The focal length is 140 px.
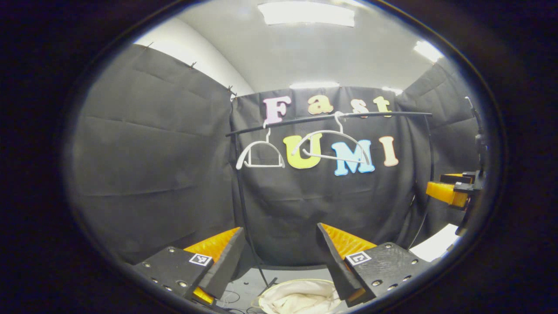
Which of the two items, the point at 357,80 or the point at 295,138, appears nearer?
the point at 295,138

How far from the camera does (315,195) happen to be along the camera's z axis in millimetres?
1023

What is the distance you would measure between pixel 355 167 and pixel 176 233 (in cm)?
136.5

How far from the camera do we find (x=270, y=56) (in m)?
1.792

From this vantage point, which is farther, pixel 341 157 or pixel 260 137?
pixel 260 137

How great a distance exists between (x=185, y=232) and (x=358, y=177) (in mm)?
1304

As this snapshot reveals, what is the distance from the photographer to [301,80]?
2401mm

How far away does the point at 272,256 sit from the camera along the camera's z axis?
100.5cm

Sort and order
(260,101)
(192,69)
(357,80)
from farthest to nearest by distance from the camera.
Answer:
(357,80), (260,101), (192,69)

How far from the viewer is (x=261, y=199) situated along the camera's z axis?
3.625 ft

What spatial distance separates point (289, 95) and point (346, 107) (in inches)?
23.22

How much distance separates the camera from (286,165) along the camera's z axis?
1.132 m

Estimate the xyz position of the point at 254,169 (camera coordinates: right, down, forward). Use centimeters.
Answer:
(-20.2, 10.8, 117.1)

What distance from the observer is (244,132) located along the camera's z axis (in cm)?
60.6

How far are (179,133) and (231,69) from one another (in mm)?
2075

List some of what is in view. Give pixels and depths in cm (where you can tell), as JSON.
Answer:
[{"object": "rail", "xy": [327, 117], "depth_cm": 49.1}, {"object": "cream clothes", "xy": [298, 301]}]

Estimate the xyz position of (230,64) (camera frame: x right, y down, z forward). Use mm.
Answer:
(-900, -2026, 1937)

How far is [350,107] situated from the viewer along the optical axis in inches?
42.78
